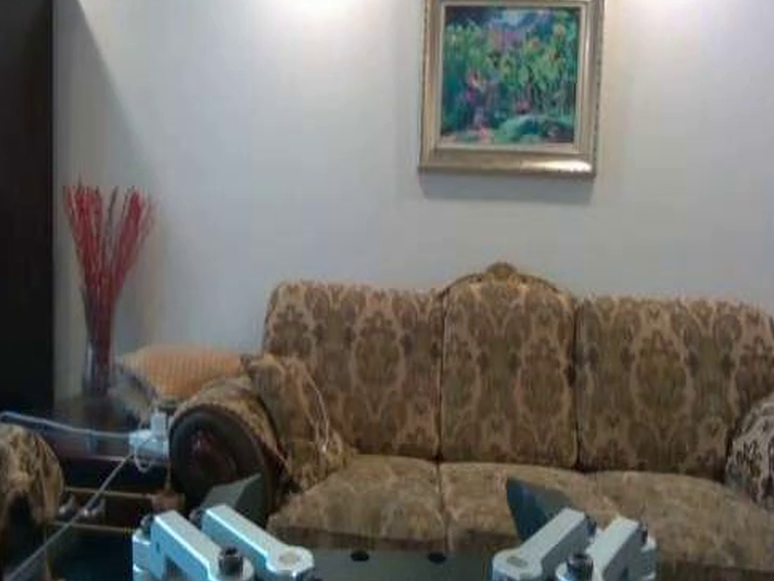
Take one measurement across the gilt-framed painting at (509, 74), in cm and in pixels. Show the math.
Physical size: about 77.8 cm
Edge pixels: (422, 71), (598, 78)
Size in the image = sqrt((598 - 422)^2 + (78 - 71)^2) = 176 px
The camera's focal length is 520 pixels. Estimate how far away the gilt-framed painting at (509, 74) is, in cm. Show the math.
Distance from the camera = focal length * physical size / size in the image = 520 * 77.8 / 176 = 229.9 cm
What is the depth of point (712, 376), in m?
1.961
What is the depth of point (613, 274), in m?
2.326
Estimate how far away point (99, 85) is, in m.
2.540
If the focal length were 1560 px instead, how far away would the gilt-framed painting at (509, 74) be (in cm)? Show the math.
Distance from the camera = focal length * physical size / size in the image = 1560 * 77.8 / 176 = 689.6 cm
